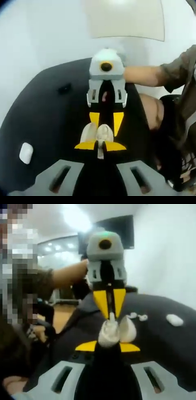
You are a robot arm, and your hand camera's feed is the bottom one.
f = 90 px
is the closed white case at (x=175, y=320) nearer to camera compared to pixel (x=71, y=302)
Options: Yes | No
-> Yes
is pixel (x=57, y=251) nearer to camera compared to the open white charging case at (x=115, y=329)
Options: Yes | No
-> No
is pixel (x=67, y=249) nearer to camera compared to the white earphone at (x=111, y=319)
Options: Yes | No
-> No
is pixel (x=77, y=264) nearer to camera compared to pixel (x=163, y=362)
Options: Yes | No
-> No
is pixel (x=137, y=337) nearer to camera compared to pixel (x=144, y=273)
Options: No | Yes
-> Yes
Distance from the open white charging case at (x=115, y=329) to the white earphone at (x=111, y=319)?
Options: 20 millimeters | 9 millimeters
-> 20 millimeters
